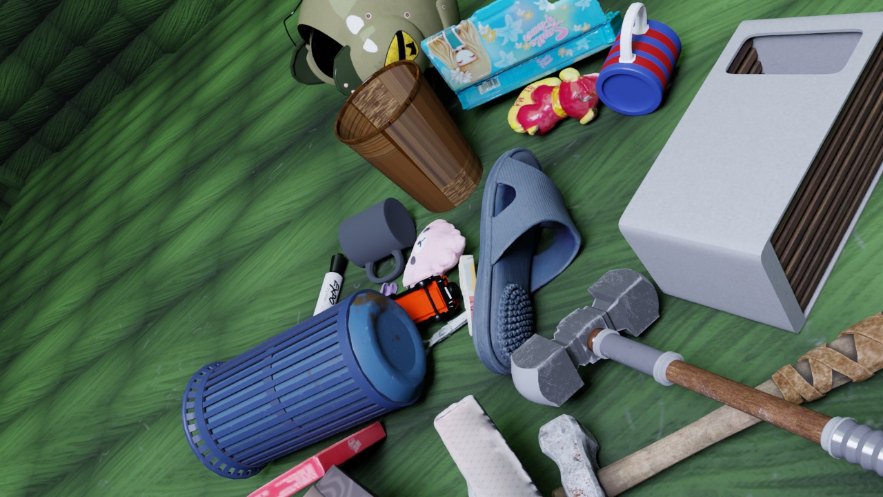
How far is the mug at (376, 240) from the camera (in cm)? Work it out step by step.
Edges: (343, 254), (413, 219)
Actual size: about 10.4 cm
Size in the image = sqrt((413 - 343)^2 + (254 - 219)^2) = 78 px
Focal length: about 630 px
Distance from the camera = focal length * actual size / size in the image = 630 * 10.4 / 78 = 84.0 cm
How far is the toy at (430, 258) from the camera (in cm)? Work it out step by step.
Edges: (445, 220), (408, 288)
Actual size: about 9.3 cm
Size in the image = sqrt((445 - 408)^2 + (288 - 220)^2) = 77 px
Distance from the camera = focal length * actual size / size in the image = 630 * 9.3 / 77 = 76.1 cm
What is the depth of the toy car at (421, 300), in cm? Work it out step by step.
Edges: (407, 312), (459, 288)
Actual size: about 6.7 cm
Size in the image = sqrt((459 - 407)^2 + (312 - 288)^2) = 57 px
Distance from the camera = focal length * actual size / size in the image = 630 * 6.7 / 57 = 74.1 cm
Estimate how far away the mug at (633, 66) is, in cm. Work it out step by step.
Edges: (660, 21), (619, 113)
Actual size: about 11.1 cm
Size in the image = sqrt((660 - 619)^2 + (113 - 21)^2) = 101 px
Distance from the camera = focal length * actual size / size in the image = 630 * 11.1 / 101 = 69.2 cm
